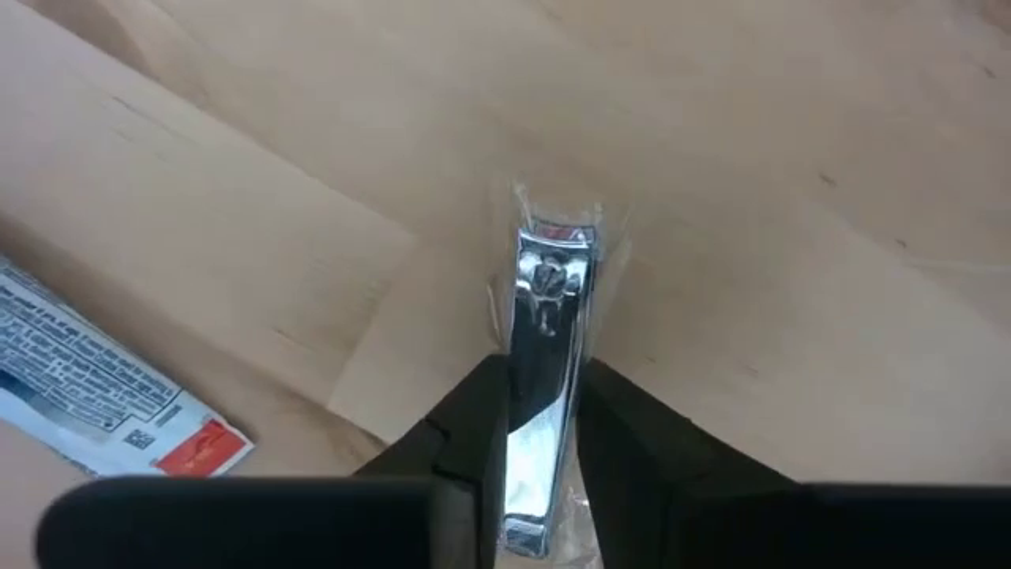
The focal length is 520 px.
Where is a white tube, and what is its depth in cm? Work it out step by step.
Position in the image: (95, 380)
Endpoints: (55, 450), (127, 351)
Apparent size = sqrt((127 - 55)**2 + (450 - 351)**2) = 122 px
Physical size ~ 2.5 cm
Distance = focal length * physical size / apparent size = 520 * 2.5 / 122 = 10.7 cm
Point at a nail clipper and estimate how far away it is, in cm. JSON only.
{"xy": [544, 380], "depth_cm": 10.2}
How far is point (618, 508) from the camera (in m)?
0.077
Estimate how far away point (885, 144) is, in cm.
9.3
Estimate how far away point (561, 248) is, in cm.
9.5
